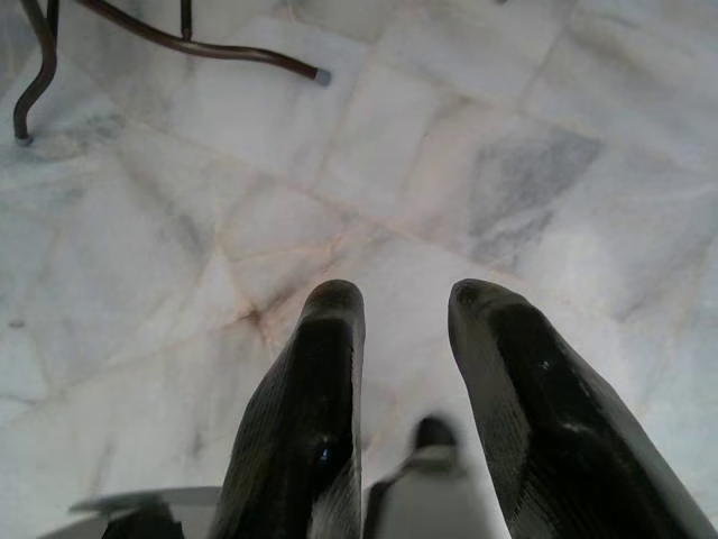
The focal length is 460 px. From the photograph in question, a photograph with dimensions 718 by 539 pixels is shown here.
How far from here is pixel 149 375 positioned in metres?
0.74

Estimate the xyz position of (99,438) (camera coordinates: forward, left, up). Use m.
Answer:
(0.732, 0.422, -0.275)

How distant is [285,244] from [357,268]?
0.419 ft

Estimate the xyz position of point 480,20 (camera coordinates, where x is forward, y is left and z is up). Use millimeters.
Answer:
(778, -208, 427)

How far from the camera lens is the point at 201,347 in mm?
726

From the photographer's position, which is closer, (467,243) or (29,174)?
(467,243)

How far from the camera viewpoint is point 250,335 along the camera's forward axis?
0.71 meters

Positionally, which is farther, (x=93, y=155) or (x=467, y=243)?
(x=93, y=155)

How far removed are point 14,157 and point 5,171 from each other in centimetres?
3.2

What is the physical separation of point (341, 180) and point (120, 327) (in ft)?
1.48

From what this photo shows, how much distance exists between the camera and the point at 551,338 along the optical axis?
7.1 cm

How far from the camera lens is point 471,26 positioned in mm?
779

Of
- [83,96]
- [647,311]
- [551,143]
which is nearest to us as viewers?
[647,311]

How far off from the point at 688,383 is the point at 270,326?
58.0 centimetres

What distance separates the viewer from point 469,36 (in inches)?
30.43

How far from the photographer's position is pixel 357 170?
74.0 cm

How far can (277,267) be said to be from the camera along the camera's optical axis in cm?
72.8

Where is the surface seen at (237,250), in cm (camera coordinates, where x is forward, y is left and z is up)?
(75.3, 20.3, 2.8)

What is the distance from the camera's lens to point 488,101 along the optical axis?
0.72 m

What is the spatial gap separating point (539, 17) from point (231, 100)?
0.55 m

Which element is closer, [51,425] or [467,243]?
[467,243]

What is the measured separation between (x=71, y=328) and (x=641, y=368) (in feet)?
2.97

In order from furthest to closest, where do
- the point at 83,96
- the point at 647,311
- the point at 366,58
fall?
the point at 83,96, the point at 366,58, the point at 647,311
